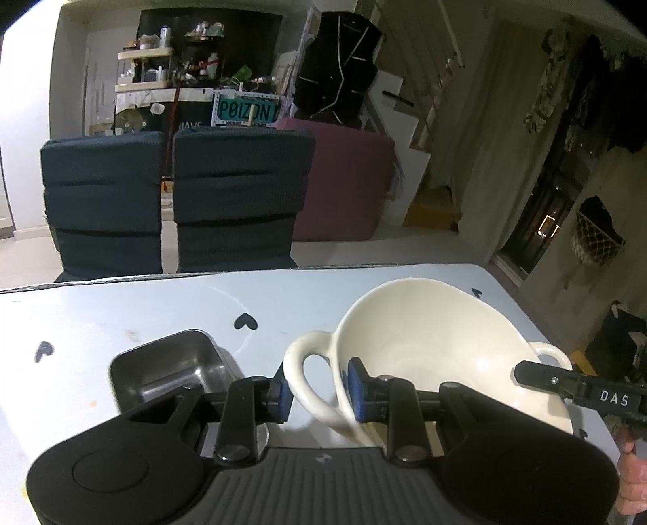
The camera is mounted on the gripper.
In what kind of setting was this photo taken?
A home interior with a dining area

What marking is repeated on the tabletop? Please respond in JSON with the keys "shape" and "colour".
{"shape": "heart", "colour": "black"}

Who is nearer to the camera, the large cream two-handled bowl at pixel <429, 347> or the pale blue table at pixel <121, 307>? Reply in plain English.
Between the large cream two-handled bowl at pixel <429, 347> and the pale blue table at pixel <121, 307>, the one that comes first in depth is the large cream two-handled bowl.

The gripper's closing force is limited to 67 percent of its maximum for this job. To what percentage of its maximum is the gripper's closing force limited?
The gripper's closing force is limited to 67 percent of its maximum.

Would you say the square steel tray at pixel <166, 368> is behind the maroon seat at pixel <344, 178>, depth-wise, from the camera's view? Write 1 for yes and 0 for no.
0

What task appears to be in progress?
The gripper appears to be reaching towards the cookware on the table, possibly to pick up or move an item.

